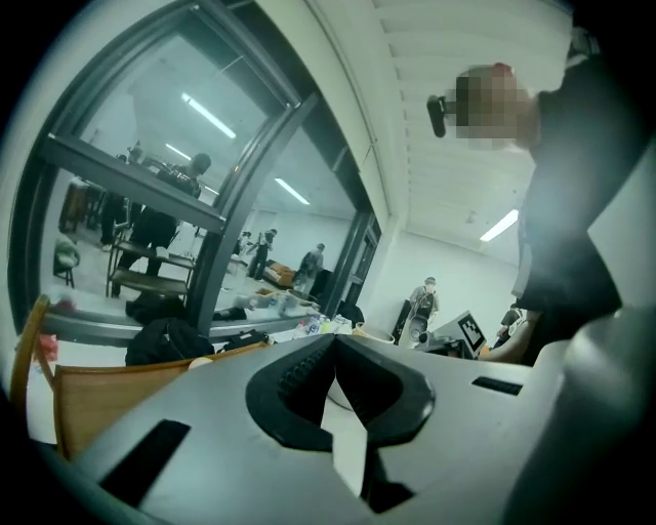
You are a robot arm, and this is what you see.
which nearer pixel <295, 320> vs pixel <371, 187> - pixel <295, 320>
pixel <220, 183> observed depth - 0.59m
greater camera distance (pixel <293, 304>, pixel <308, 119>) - pixel <293, 304>
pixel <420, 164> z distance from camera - 1.79m
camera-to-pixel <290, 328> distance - 1.40m
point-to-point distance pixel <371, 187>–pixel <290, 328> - 1.85m
